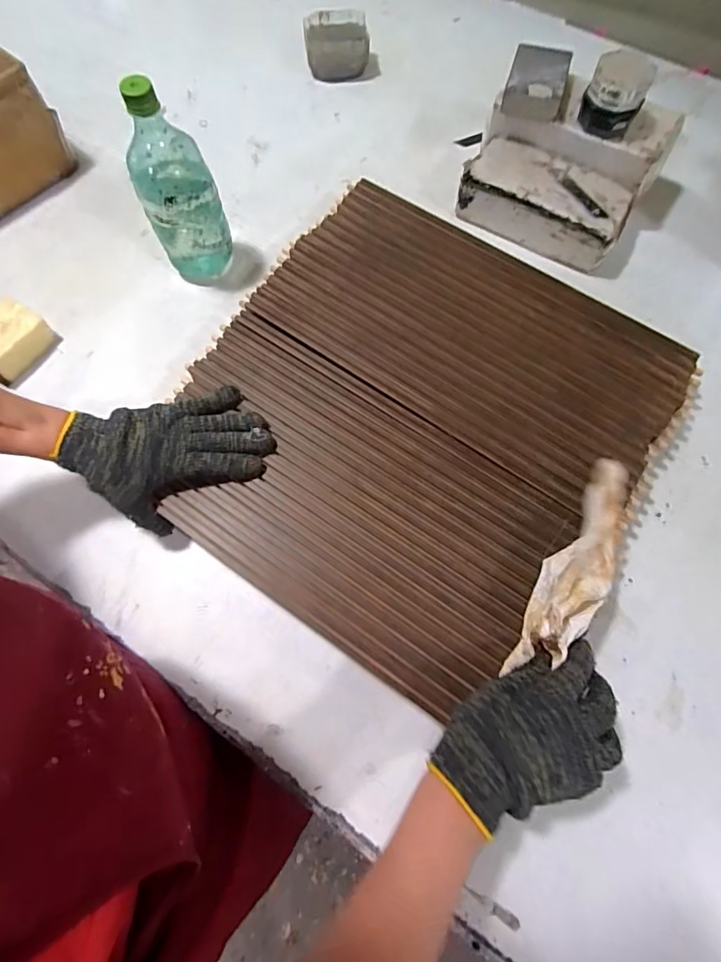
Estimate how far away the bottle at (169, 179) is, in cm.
52.7
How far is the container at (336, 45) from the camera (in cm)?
74.6
